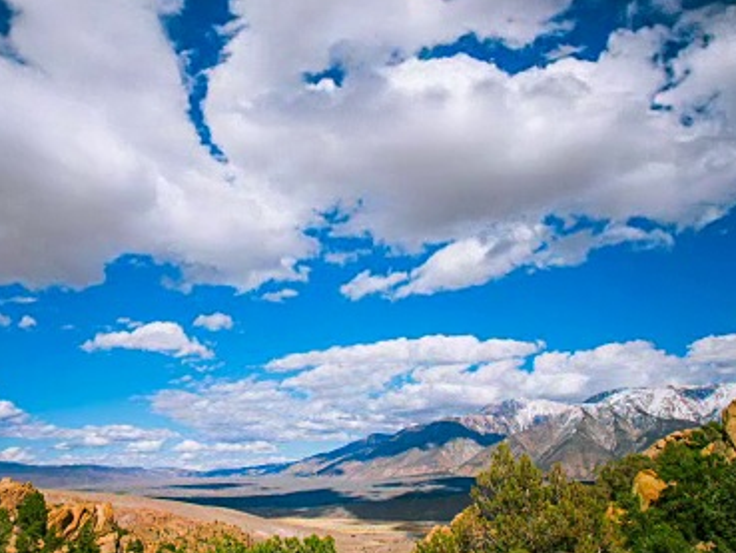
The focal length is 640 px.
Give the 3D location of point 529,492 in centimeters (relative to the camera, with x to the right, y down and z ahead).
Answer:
(733, 1005, 3232)

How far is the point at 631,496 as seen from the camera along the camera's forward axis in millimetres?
66913

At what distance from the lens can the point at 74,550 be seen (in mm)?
67990

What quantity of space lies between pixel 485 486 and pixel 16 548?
5113 cm

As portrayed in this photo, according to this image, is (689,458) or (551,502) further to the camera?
(689,458)

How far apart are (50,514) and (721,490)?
67.7m

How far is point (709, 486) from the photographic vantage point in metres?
55.1

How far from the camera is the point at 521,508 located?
106 ft

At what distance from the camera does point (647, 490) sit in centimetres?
6839

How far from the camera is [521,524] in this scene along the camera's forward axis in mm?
31313

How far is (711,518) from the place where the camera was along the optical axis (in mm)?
50388

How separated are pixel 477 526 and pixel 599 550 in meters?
5.31

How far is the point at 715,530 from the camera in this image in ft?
166

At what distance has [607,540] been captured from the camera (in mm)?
31366

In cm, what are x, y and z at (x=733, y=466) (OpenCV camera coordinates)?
(2705, 1413, 5402)

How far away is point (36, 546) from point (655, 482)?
205 feet

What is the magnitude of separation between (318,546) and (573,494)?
12456 millimetres

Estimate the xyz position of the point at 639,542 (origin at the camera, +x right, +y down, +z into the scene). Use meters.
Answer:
(19.87, 19.77, 52.95)

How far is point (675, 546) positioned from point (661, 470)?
2604 cm
